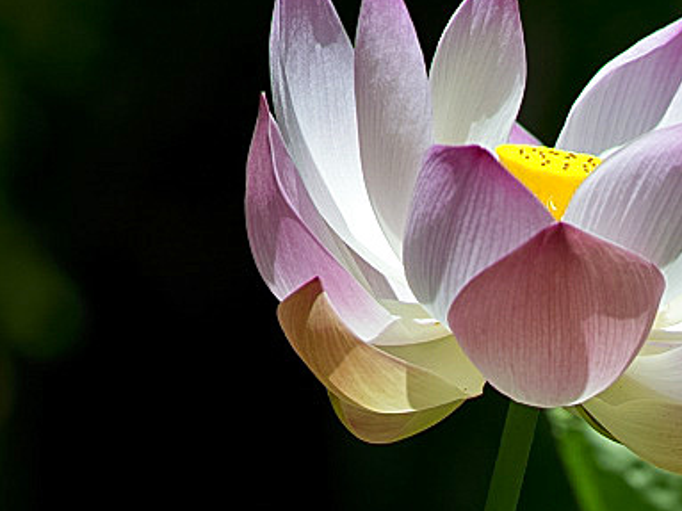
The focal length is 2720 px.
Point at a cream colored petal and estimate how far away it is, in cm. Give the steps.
Position in the image: (374, 364)
Edges: (280, 323), (470, 397)
Apparent size = √((470 − 280)² + (397 − 323)²) = 204 px
Real size ≈ 5.1 cm
Depth = focal length × real size ÷ apparent size = 2720 × 5.1 ÷ 204 = 68.0 cm
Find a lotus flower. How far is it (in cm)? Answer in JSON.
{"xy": [568, 232], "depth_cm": 63.5}
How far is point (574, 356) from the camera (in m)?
0.66
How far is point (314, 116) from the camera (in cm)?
71.6
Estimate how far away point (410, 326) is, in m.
0.69
